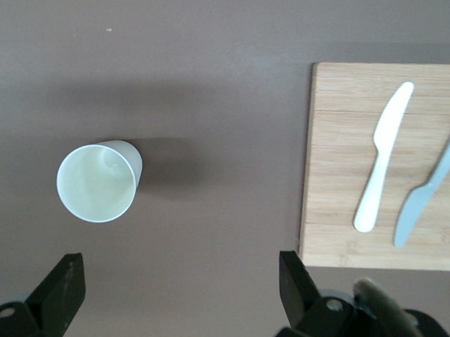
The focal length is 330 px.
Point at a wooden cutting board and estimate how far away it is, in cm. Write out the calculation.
Position in the image: (352, 94)
Edges: (387, 268), (391, 64)
Apparent size = √((391 - 387)² + (268 - 64)²) = 204 px
True size ≈ 23.6 cm
Distance from the camera = focal length · true size / apparent size = 330 · 23.6 / 204 = 38.2 cm
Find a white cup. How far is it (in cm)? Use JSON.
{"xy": [99, 174], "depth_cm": 37.7}
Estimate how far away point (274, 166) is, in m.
0.384
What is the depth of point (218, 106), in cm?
37.5
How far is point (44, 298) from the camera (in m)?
0.113
